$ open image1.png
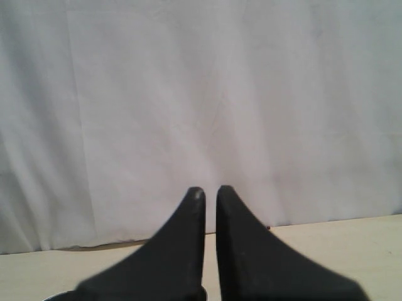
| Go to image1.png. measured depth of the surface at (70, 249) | 0.782 m |
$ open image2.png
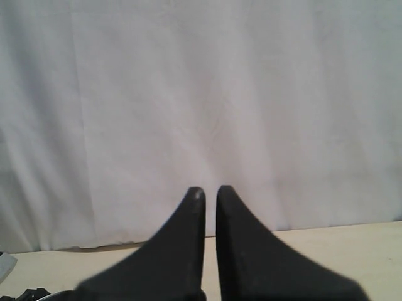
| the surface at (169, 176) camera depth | 0.712 m |
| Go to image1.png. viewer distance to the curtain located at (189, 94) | 0.678 m |
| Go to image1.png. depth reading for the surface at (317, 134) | 0.668 m |
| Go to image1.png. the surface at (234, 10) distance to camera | 0.639 m |
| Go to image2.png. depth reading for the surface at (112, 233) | 0.740 m |
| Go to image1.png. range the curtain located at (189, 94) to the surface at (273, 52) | 0.195 m |
